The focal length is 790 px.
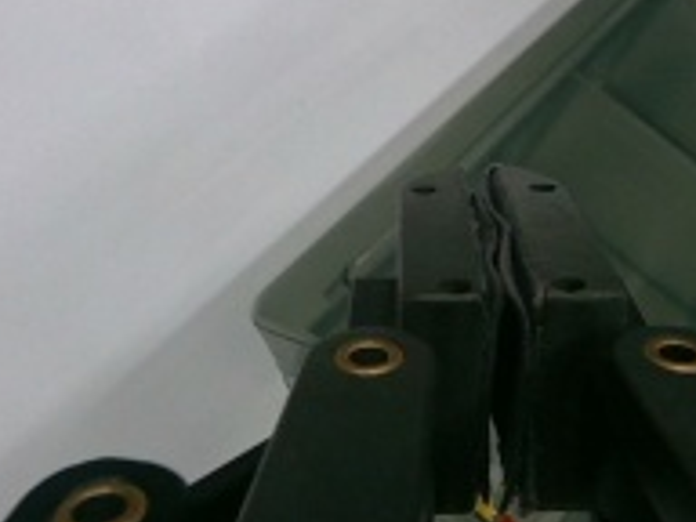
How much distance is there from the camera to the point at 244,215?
20.3cm

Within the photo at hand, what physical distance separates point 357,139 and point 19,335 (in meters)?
0.098

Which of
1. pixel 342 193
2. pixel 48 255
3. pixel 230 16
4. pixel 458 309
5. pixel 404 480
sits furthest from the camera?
pixel 230 16

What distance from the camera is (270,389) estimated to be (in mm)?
183

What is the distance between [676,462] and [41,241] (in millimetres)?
164

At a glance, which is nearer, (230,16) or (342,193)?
(342,193)

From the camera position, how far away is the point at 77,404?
175 mm

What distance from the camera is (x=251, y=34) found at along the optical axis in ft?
0.755

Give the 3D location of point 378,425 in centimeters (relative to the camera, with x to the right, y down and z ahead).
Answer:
(0.3, 1.4, 6.8)

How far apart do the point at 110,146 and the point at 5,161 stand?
0.96 inches

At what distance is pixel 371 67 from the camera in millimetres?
232

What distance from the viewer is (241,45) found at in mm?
228

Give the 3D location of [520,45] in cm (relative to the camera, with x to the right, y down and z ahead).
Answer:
(5.5, -6.9, 24.7)

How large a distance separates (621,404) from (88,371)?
0.440 ft

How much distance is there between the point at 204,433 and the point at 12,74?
0.351 feet

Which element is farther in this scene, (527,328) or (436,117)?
(436,117)

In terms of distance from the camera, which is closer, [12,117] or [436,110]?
[12,117]

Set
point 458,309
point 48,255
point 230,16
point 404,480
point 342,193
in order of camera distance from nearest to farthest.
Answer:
point 404,480, point 458,309, point 48,255, point 342,193, point 230,16

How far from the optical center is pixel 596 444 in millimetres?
83

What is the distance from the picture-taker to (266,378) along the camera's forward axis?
0.184m

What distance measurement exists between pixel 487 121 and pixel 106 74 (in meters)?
0.103

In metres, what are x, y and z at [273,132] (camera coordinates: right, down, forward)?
(-0.019, -0.035, 0.216)

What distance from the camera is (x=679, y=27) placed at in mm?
213
